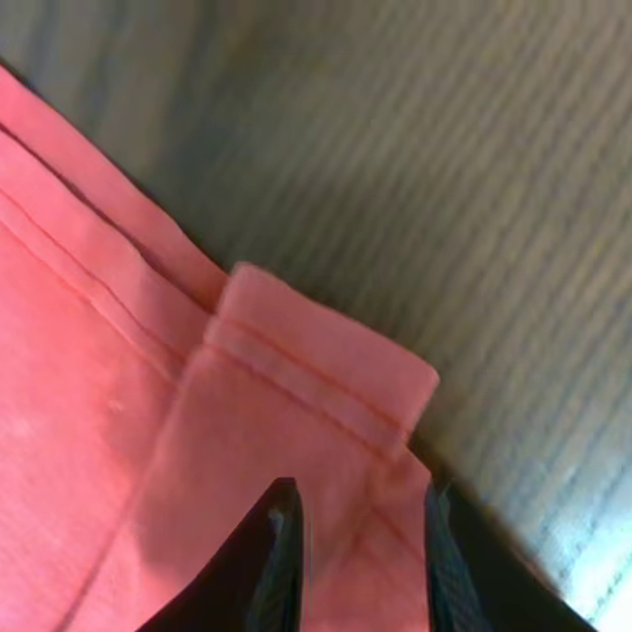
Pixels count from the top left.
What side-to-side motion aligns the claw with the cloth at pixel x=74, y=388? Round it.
7cm left
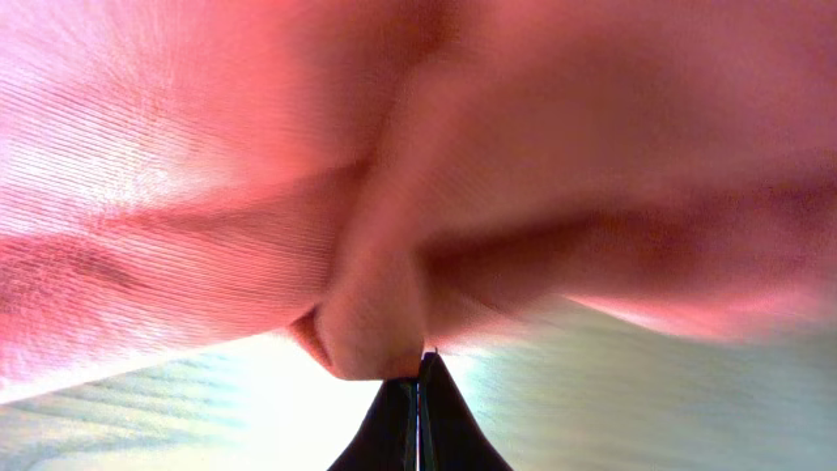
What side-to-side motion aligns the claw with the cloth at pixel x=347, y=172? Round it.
2cm left
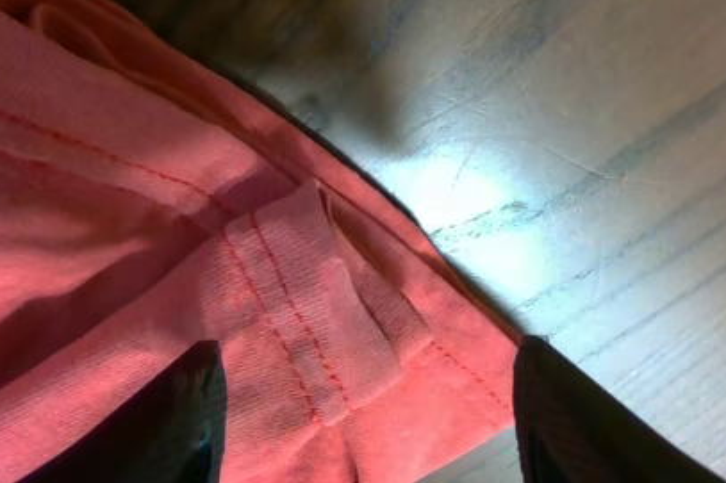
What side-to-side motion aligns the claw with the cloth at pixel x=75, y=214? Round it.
5cm left
